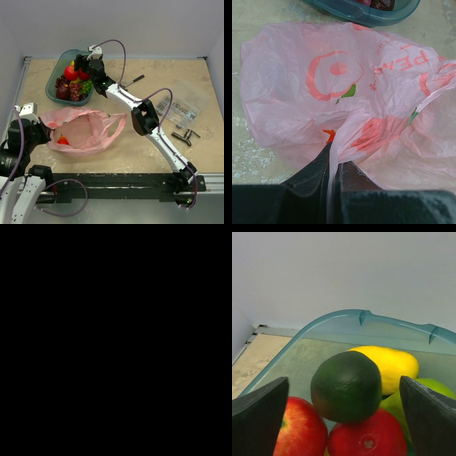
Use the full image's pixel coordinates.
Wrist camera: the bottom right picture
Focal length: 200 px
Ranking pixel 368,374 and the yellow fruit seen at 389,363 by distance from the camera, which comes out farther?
The yellow fruit seen at 389,363.

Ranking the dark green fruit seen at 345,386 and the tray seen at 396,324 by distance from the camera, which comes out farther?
The tray.

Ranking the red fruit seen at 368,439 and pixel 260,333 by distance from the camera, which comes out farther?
Pixel 260,333.

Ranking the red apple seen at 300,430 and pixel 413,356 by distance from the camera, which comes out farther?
Pixel 413,356.

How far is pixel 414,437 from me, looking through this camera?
11.5 cm.

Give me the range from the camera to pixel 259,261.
34.5 cm.

